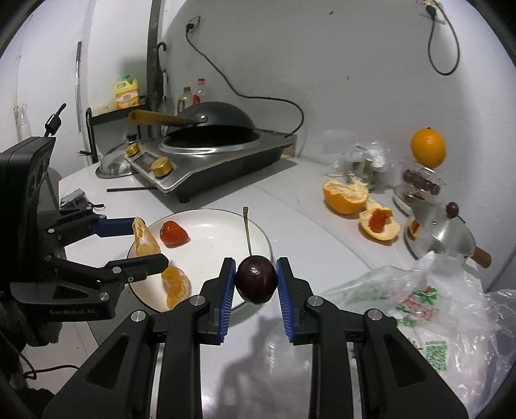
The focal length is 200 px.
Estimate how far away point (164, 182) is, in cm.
31.6
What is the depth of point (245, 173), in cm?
49.5
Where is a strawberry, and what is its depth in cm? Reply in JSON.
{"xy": [173, 233], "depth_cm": 25.8}
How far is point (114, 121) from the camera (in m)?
0.918
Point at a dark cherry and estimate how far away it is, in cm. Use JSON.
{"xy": [256, 279], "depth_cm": 10.6}
